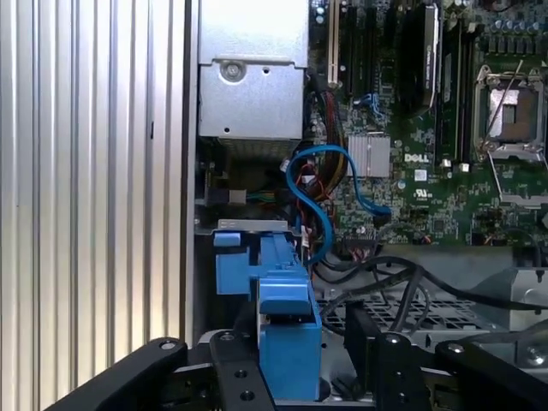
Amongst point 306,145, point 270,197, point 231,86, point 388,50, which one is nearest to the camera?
point 231,86

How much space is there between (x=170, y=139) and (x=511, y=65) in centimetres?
37.5

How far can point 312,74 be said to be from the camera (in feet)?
0.95

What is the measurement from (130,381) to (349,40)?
0.36 m

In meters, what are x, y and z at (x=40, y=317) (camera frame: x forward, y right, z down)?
(0.358, -0.249, 0.115)

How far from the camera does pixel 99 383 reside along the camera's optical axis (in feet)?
0.30

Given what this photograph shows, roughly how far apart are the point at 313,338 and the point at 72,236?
325mm

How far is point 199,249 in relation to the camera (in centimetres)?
22.0

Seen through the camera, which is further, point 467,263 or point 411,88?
point 467,263

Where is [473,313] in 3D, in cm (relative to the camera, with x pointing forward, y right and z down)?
(32.2, 19.2, 10.0)

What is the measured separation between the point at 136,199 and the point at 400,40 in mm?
325

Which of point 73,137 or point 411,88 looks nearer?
point 411,88

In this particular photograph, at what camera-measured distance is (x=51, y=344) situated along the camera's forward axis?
360 millimetres

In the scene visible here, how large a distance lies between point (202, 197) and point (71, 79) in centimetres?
24.4

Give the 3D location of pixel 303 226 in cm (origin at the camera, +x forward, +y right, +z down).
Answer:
(29.5, 2.6, 1.4)

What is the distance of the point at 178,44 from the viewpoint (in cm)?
36.4

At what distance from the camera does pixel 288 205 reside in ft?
0.99

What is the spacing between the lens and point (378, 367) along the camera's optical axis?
0.10 meters

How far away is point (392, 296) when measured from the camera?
36.8 centimetres

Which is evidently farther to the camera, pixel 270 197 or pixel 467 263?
pixel 467 263

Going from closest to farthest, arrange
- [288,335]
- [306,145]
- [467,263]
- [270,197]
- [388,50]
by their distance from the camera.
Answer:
[288,335] < [270,197] < [306,145] < [388,50] < [467,263]

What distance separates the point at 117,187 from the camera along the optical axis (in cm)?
36.1

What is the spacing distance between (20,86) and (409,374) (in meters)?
0.43
